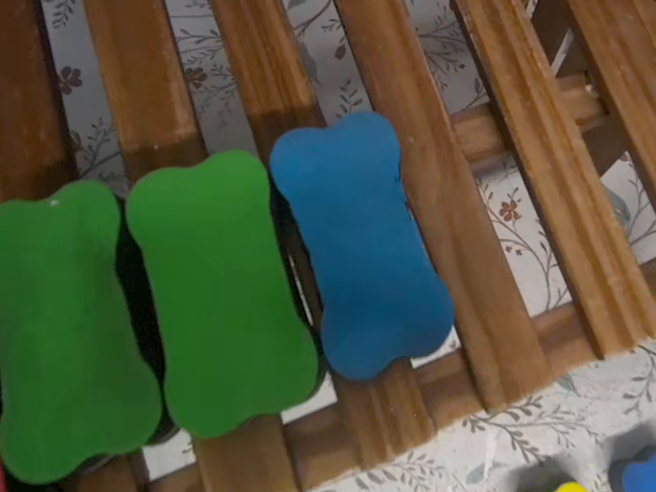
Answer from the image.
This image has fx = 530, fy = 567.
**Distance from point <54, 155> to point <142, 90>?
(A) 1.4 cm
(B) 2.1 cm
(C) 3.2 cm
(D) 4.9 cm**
C

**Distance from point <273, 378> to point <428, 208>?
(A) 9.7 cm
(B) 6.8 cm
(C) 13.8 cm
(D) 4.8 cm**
B

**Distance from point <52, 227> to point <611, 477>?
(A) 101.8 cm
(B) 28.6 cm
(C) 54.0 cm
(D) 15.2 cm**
B

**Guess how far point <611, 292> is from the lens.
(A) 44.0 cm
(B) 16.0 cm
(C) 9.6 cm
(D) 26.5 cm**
B

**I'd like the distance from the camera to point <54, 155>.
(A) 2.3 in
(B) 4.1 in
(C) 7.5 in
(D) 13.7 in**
C

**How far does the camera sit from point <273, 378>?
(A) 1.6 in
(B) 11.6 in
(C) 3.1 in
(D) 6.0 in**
D

